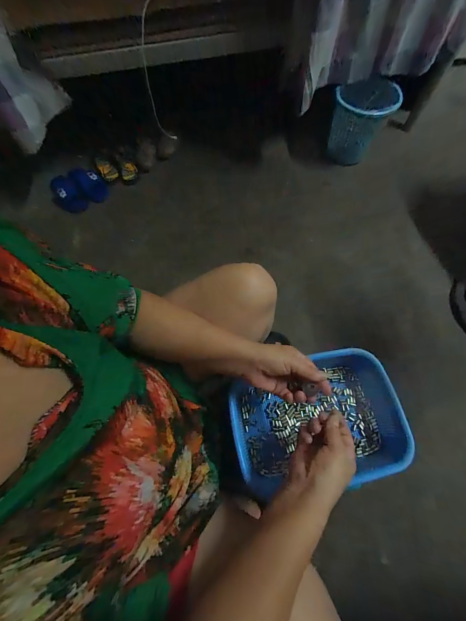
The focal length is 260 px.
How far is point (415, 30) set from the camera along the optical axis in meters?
0.81

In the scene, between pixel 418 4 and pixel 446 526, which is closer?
pixel 446 526

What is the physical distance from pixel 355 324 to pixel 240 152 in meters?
0.86

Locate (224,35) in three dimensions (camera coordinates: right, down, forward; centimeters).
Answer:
(-2.7, -83.8, 80.2)

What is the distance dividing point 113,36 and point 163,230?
0.68 m

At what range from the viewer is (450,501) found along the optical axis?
69.5 centimetres

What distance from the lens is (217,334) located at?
1.295 ft

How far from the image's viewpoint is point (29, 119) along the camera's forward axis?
90.6 centimetres

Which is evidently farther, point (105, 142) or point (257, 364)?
point (105, 142)

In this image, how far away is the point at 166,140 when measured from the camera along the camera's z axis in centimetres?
111.0

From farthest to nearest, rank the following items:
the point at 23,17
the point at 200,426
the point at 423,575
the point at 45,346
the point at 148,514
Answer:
the point at 23,17
the point at 423,575
the point at 200,426
the point at 148,514
the point at 45,346

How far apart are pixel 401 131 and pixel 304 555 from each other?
156.4 cm

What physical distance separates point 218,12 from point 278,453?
1.21 metres

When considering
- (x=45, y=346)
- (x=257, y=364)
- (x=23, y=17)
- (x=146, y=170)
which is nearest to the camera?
(x=45, y=346)

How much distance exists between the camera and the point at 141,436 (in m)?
0.34

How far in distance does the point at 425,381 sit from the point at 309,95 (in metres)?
1.01

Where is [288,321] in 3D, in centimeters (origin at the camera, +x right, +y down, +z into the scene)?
(19.8, 3.9, 94.3)

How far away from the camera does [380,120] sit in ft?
3.15

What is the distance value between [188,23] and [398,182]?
0.97m

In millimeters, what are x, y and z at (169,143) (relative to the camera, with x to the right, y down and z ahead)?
(-269, -708, 1120)

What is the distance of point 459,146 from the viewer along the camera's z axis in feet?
3.69

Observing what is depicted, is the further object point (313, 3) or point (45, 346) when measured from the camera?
point (313, 3)

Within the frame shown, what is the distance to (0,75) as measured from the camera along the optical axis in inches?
31.51
